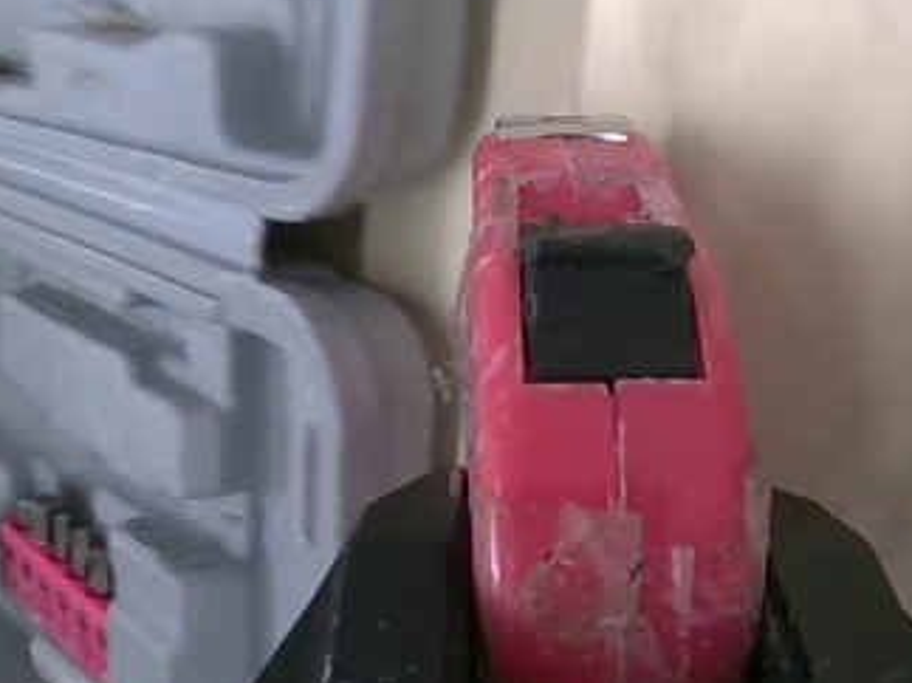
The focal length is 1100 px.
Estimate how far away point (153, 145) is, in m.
0.15
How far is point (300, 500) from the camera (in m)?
0.13
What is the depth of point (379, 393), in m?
0.13
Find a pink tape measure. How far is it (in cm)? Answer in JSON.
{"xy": [605, 551], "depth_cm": 6.5}
